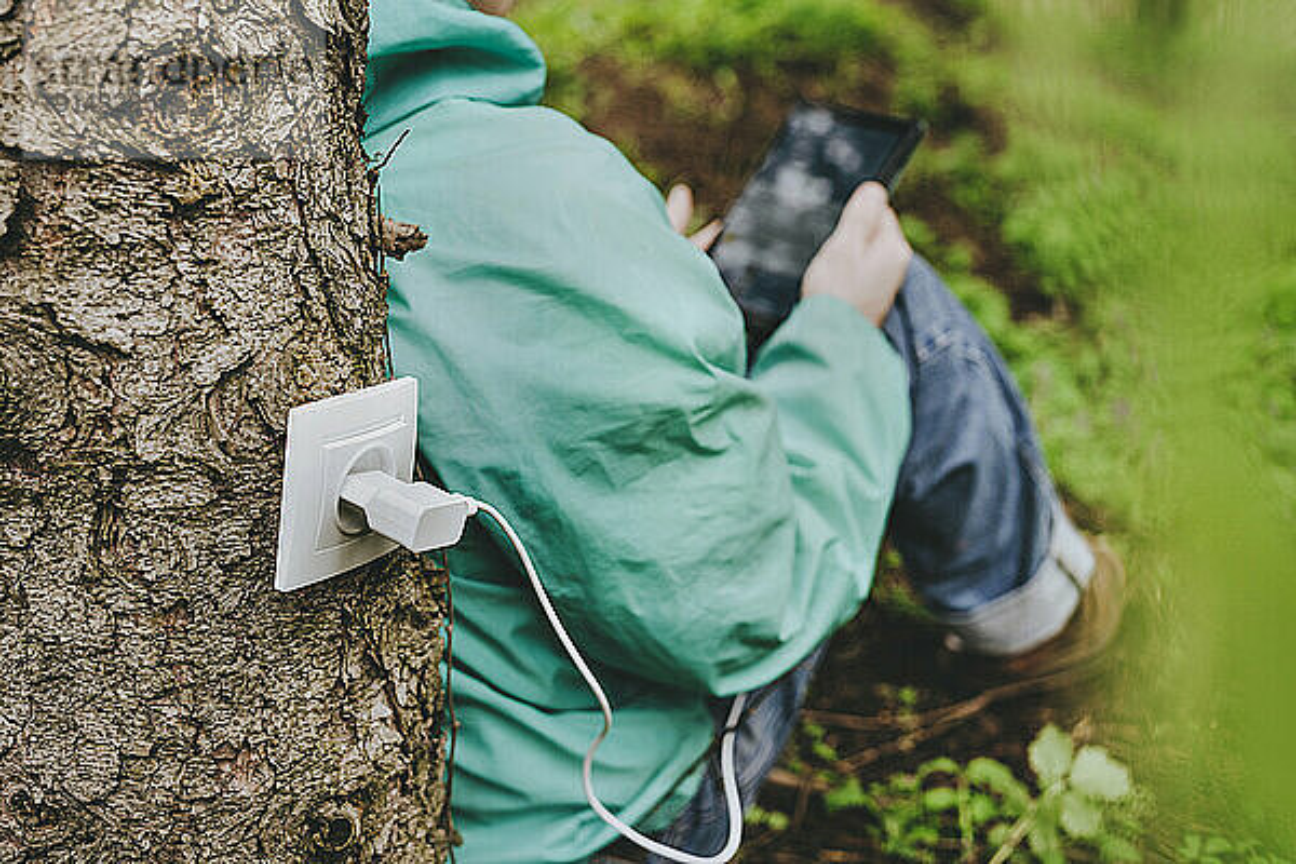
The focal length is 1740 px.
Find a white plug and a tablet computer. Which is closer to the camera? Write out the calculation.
White plug: at (407, 510), depth: about 78.2 cm
Tablet computer: at (802, 204), depth: about 140.6 cm
Depths: 78.2 < 140.6
Closer: white plug
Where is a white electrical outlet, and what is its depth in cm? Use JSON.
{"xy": [329, 467], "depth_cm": 78.8}
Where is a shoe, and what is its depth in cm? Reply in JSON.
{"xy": [1070, 640], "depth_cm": 142.0}
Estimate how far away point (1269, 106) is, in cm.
50.8
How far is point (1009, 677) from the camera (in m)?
1.497
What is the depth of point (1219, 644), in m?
0.513
